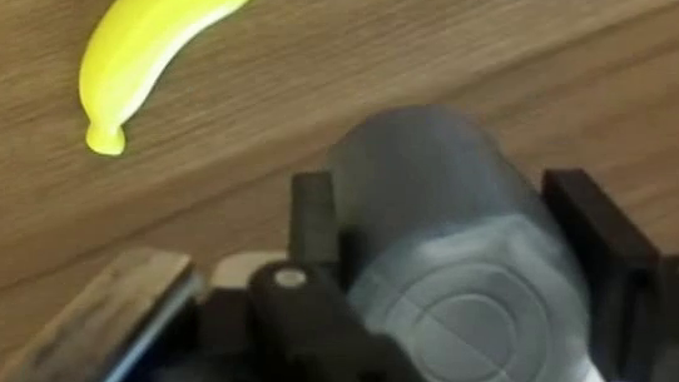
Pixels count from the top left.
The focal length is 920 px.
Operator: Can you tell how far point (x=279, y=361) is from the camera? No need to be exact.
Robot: It's 11 cm away.
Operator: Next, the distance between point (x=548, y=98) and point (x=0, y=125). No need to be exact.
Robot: My estimate is 24 cm.
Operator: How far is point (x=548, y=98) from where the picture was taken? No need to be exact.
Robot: Maybe 43 cm.
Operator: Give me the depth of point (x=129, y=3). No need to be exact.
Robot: Around 35 cm.
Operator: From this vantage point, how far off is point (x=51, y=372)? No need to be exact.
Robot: It's about 10 cm away.
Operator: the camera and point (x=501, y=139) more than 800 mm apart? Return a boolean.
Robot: False
